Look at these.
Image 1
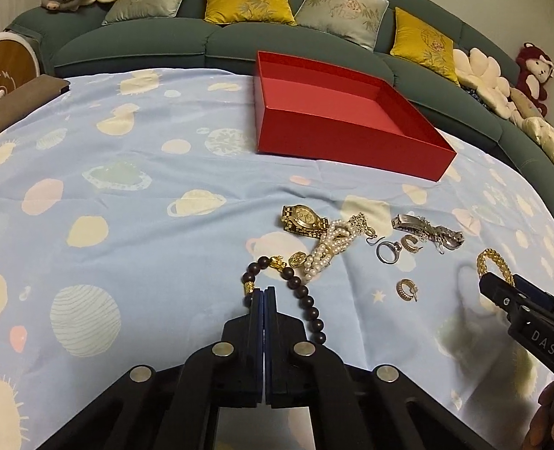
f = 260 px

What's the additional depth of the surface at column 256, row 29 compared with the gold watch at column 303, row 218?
62.1 centimeters.
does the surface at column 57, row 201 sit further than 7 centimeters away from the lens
Yes.
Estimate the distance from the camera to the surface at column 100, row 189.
18.5 centimeters.
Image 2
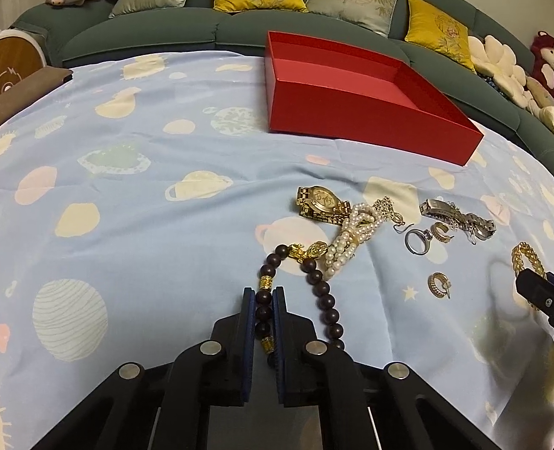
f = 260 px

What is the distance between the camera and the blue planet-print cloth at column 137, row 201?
15.5 centimeters.
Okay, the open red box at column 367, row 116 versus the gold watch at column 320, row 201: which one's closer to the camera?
The gold watch.
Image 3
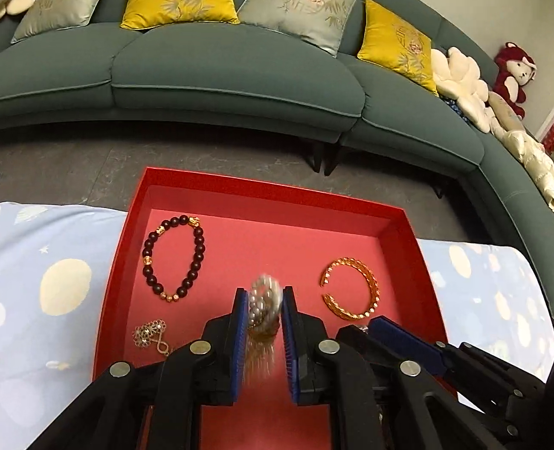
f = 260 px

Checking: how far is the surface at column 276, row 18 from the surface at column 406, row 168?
92.0 centimeters.
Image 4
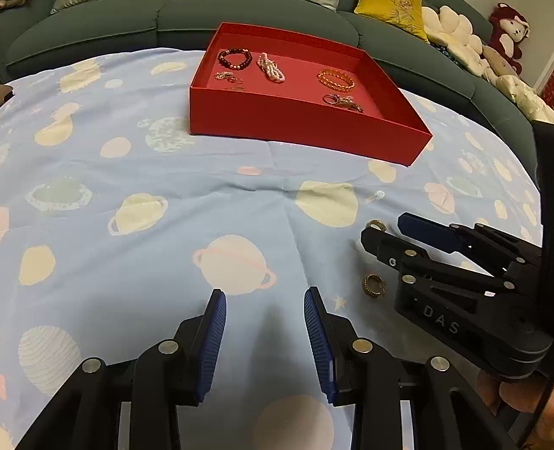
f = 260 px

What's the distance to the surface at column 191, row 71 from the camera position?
29.1 centimeters.
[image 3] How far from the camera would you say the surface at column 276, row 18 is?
75.6 centimeters.
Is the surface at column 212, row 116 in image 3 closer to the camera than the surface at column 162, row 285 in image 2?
No.
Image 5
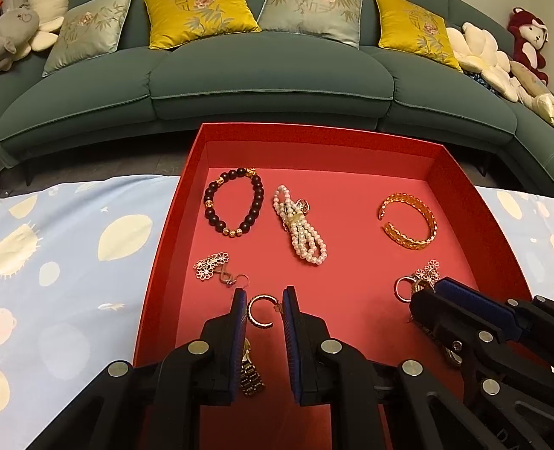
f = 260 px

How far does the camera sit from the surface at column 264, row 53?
63.7 centimeters.
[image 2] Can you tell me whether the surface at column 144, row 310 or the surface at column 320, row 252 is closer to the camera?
The surface at column 144, row 310.
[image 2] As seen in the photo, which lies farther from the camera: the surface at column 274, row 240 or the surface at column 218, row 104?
The surface at column 218, row 104.
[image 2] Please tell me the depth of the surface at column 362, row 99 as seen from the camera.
19.7 centimeters.
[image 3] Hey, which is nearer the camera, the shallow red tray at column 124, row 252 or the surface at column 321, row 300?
The shallow red tray at column 124, row 252.
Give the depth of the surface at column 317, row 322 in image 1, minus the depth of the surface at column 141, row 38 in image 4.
-47.5 centimeters.
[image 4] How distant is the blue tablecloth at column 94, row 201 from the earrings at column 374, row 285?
21.6 centimeters.
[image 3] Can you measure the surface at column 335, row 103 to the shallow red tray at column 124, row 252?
67.3 centimeters.
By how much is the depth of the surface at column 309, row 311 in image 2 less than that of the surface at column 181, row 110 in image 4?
11.3 centimeters.
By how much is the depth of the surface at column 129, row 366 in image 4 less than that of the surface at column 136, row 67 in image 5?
52.6 centimeters.
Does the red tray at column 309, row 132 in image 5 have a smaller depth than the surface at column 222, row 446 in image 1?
No.
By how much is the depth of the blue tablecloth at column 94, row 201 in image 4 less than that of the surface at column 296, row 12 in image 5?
61.0 centimeters.
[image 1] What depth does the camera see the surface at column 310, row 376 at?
7.0 centimeters.
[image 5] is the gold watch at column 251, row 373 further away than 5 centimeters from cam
Yes.
